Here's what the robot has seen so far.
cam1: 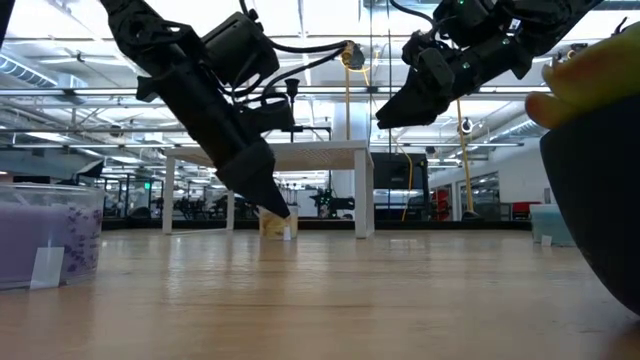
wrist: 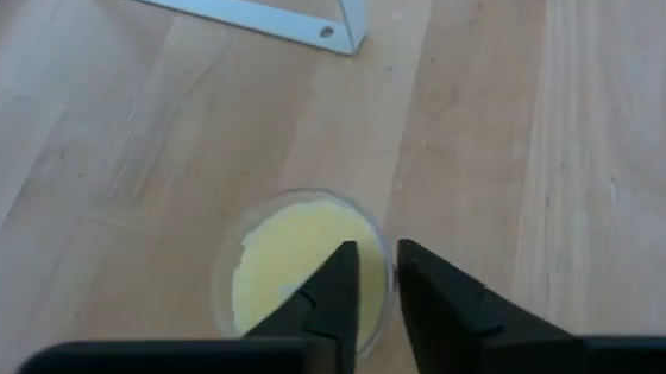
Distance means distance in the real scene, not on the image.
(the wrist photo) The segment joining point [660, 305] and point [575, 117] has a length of 7 centimetres.
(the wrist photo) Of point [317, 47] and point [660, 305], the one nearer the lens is point [660, 305].
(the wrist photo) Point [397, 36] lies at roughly 18 centimetres from the camera.
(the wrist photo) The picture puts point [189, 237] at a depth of 17 centimetres.
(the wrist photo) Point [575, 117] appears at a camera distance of 14 centimetres.
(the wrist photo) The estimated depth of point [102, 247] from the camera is 18 centimetres.
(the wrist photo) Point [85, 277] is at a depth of 17 centimetres.
